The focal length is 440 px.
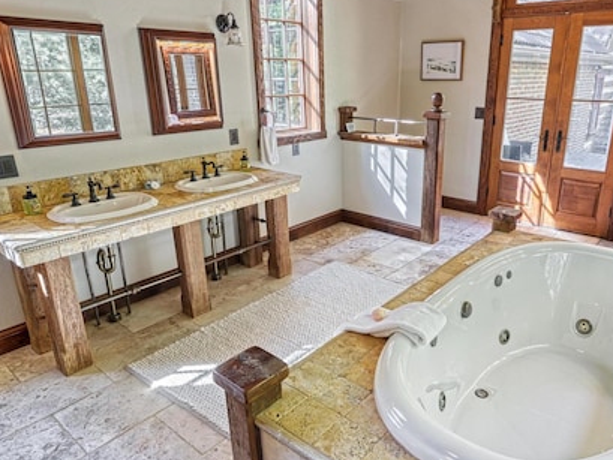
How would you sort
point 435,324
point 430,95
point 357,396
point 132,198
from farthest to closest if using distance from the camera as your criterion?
point 430,95
point 132,198
point 435,324
point 357,396

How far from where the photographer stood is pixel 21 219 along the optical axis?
260 centimetres

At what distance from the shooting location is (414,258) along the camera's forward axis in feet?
12.5

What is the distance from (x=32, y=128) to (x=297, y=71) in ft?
7.22

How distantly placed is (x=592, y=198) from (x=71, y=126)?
426 cm

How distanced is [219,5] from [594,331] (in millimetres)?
3292

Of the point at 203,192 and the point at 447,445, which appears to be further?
the point at 203,192

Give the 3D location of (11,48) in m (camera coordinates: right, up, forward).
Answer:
(-1.53, 0.96, 2.54)

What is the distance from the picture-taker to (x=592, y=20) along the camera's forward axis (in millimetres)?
3568

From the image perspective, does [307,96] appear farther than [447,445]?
Yes

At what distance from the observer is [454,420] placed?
1.93 meters

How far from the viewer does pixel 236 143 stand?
3665 mm

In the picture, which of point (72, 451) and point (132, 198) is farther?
point (132, 198)

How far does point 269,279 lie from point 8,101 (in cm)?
197

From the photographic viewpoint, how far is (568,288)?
2.42 meters

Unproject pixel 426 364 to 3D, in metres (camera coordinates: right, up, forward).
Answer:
(0.51, -0.56, 1.81)

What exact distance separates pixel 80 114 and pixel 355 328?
2.16 metres

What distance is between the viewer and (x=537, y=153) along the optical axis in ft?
13.7

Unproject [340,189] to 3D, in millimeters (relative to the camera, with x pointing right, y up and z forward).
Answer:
(386, 428, 4672)

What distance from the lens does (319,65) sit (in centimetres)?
410

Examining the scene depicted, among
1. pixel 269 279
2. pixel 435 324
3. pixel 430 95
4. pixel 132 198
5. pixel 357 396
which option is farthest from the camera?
pixel 430 95

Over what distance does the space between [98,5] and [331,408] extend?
2669 mm

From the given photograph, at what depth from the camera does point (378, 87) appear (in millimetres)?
4815
